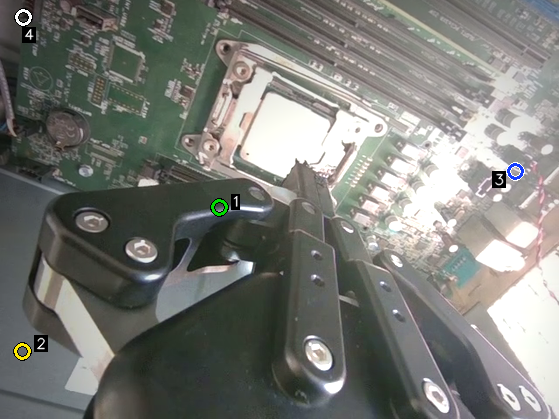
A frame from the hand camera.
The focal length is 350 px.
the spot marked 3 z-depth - 21 centimetres
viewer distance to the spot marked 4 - 17 centimetres
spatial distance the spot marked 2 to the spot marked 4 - 15 centimetres
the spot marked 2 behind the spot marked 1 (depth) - 4 centimetres
